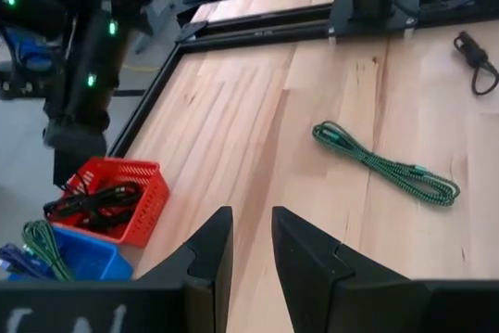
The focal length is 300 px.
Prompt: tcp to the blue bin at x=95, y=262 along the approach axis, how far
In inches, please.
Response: about 9.2 inches

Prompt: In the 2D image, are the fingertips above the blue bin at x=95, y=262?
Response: yes

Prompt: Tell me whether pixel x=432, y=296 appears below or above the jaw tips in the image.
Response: below

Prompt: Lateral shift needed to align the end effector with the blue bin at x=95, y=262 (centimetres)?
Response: left 18.5 centimetres

